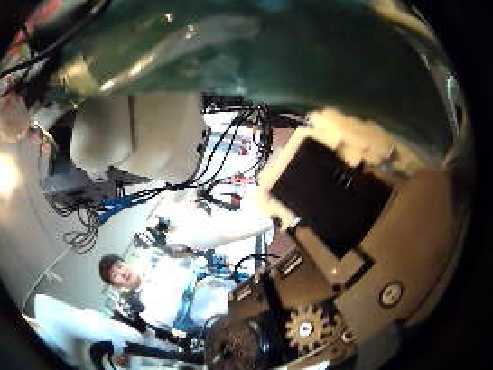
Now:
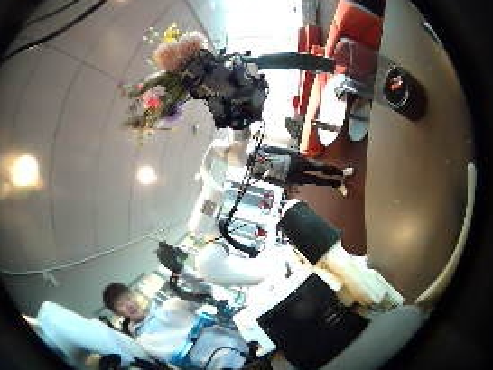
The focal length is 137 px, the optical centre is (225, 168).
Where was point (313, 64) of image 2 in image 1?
moved
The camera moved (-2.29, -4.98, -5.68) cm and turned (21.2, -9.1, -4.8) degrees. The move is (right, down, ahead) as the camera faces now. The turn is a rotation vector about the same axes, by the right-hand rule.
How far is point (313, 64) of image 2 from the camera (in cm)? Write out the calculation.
In image 1: it moved, so can't triangulate
Depth by eye: about 20.6 cm
